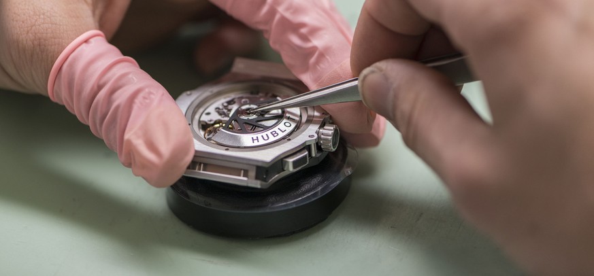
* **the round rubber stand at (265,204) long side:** 0.05 m.
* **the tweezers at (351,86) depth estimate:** 0.23 m.
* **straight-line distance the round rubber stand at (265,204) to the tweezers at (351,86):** 0.04 m.
